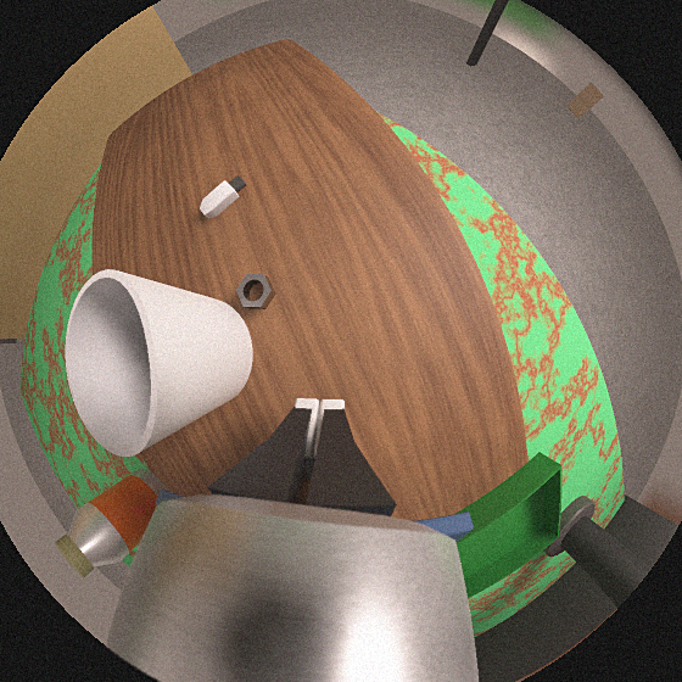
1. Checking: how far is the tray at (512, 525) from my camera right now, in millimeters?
139 millimeters
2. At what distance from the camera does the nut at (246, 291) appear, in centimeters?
13.4 centimeters
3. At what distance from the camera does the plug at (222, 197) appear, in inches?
5.0 inches
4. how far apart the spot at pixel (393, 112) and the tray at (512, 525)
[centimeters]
138.1 centimeters
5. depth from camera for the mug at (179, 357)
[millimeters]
68 millimeters
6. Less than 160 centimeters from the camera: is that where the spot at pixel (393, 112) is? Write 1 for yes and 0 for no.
1
